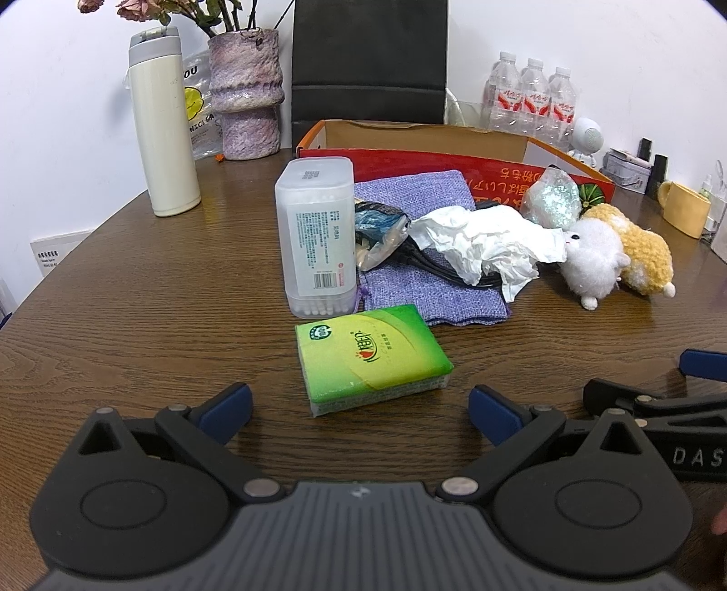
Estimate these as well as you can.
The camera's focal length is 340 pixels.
Suppose the photo fades out column by column, beginning on the right. Is the box at column 498, row 165 gone before the middle of the picture? -> Yes.
Splitting the image down the middle and listing items per half, on which half's list, right or left, does the box at column 498, row 165 appear? -> Right.
